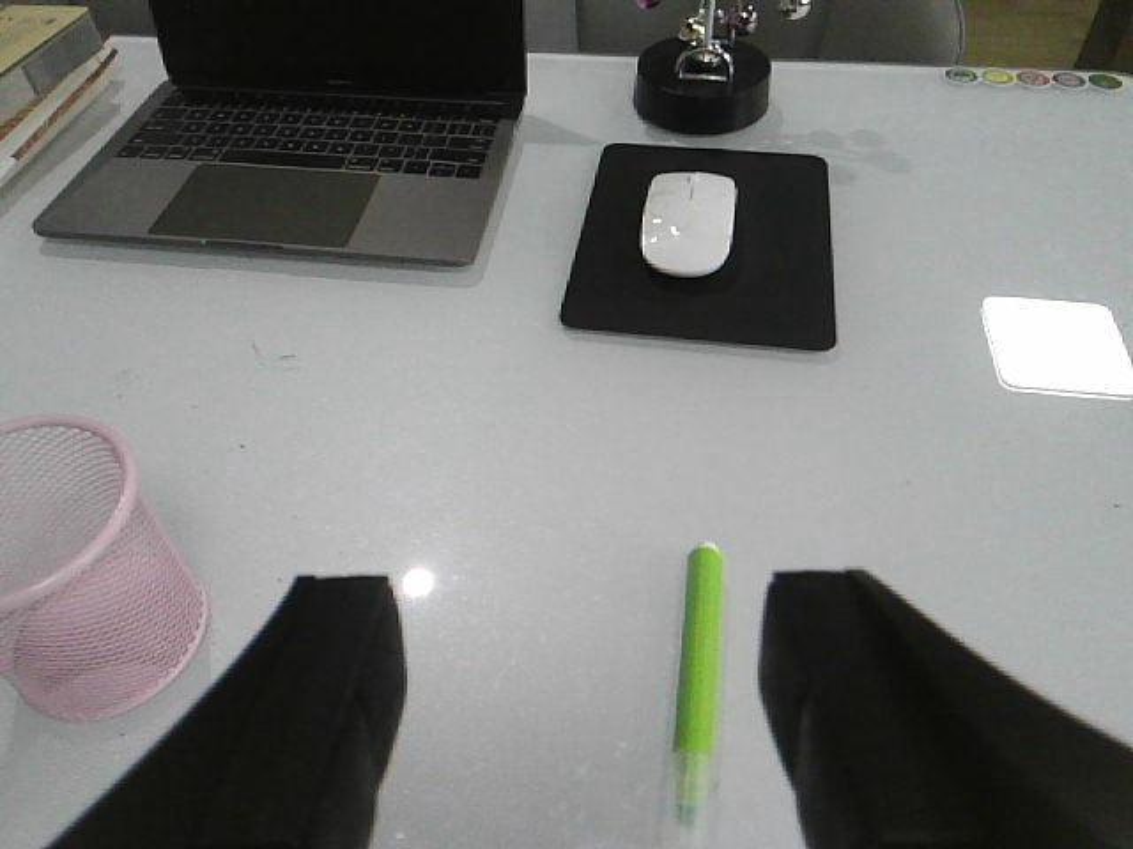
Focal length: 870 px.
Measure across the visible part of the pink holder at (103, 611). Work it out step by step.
Physical size ≈ 12.1 cm
Opposite edges: (103, 427), (103, 717)
Size in the image = 717 - 427 = 290 px
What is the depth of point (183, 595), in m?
0.373
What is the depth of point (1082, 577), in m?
0.399
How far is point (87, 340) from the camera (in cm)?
52.5
